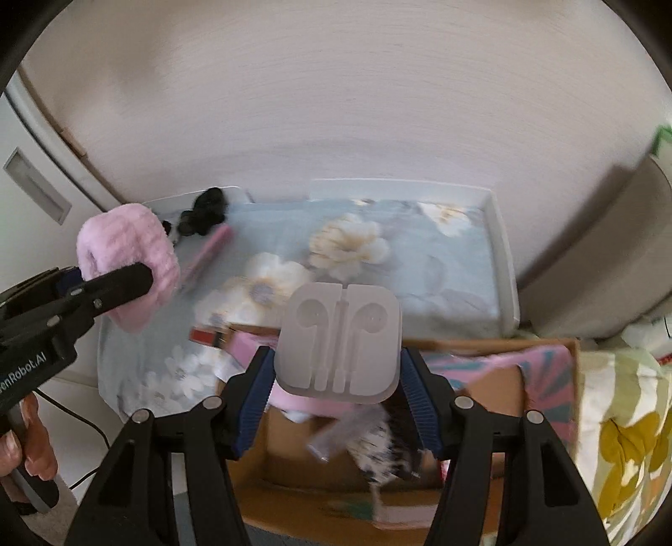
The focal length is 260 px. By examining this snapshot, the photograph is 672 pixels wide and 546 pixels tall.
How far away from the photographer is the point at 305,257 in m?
0.338

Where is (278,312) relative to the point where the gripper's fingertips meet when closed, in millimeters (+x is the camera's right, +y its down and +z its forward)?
(-69, 2, 181)

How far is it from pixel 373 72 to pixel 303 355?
0.822 feet

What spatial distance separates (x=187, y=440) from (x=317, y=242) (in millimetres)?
306

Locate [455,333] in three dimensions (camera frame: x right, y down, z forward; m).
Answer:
(0.140, 0.061, 0.273)

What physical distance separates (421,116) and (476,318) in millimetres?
238

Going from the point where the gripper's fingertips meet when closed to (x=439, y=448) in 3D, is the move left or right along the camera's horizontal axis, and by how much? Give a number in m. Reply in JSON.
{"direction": "right", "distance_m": 0.031}

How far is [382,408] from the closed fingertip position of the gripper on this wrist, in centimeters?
13.0

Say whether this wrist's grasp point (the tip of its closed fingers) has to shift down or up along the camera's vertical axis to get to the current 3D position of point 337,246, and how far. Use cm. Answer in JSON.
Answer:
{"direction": "up", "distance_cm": 8.1}

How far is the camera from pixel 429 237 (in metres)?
0.323

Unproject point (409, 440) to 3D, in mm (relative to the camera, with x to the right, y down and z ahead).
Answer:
(72, 153, 207)

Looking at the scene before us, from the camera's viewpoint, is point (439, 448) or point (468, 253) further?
point (468, 253)

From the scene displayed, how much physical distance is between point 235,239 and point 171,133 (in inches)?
7.49

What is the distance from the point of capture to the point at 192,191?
14.64 inches

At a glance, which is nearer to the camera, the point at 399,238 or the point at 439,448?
the point at 439,448

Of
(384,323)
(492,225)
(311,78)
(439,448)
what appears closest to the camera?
(439,448)

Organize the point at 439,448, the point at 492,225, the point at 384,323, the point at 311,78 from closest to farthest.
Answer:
1. the point at 439,448
2. the point at 384,323
3. the point at 311,78
4. the point at 492,225

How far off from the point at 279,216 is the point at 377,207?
14.5cm

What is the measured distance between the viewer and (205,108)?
9.07 inches

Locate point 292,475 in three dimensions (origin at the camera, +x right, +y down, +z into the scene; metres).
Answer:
(-0.047, 0.222, 0.231)

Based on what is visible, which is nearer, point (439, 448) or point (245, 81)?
point (439, 448)

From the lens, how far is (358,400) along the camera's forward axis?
10.8cm

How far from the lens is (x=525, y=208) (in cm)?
30.0

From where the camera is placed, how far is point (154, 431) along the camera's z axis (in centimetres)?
5.7

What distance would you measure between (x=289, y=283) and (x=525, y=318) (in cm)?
49.2

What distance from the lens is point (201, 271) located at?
1.155 ft

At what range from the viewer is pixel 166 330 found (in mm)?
326
